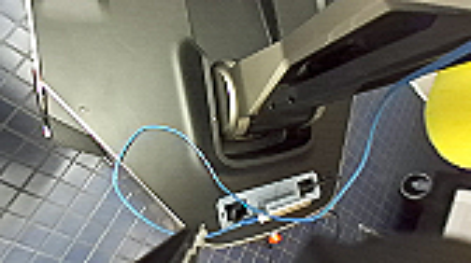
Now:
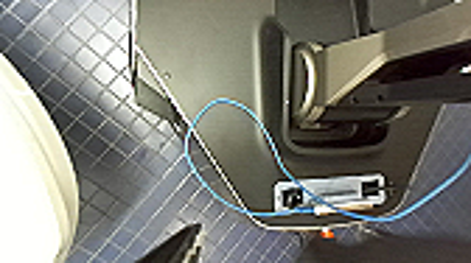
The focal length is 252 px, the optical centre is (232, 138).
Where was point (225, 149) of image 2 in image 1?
[159, 175]
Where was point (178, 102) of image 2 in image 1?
[99, 135]
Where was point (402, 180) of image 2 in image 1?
[332, 172]
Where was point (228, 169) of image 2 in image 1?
[166, 196]
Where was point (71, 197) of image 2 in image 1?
out of view
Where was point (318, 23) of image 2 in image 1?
[234, 41]
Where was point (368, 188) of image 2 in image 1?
[306, 186]
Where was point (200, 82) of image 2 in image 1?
[122, 112]
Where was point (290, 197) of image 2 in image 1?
[233, 211]
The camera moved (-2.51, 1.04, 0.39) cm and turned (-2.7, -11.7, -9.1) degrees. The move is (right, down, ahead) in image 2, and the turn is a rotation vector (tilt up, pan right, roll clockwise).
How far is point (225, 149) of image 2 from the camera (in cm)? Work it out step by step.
Match in image 1: (159, 175)
Lens distortion: small
With the camera's turn undone = (159, 175) rotated by (2.7, 11.7, 9.1) degrees = (209, 154)
Disparity in x = 209 - 225 = -16 px
Pixels from centre = 209 - 232 = -23 px
Depth = (focal length · move right - pixels from centre · move ahead) / disparity = (252 · (-2.51) - (-23) · 0.39) / (-16) = (-632.52 - (-8.97)) / (-16) = -623.55 / (-16) = 39.0 cm
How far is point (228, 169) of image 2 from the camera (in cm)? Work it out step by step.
Match in image 1: (166, 196)
Lens distortion: small
With the camera's turn undone = (166, 196) rotated by (2.7, 11.7, 9.1) degrees = (212, 175)
Disparity in x = 212 - 228 = -16 px
Pixels from centre = 212 - 232 = -20 px
Depth = (focal length · move right - pixels from centre · move ahead) / disparity = (252 · (-2.51) - (-20) · 0.39) / (-16) = (-632.52 - (-7.8)) / (-16) = -624.72 / (-16) = 39.0 cm
